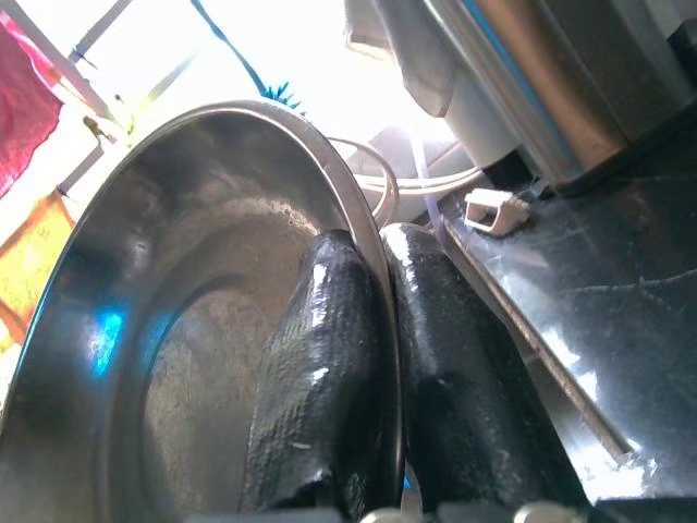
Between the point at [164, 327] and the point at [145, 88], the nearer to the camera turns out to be the point at [164, 327].
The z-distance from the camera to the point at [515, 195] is 36.0cm.
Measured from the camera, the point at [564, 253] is 25.1cm away.
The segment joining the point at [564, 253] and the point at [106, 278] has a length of 24.6cm.
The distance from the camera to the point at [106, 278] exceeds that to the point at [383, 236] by 10.9cm.
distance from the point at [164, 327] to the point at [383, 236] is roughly 14.5cm
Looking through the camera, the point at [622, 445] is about 13.2cm away.
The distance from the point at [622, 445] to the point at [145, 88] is 60.4cm.
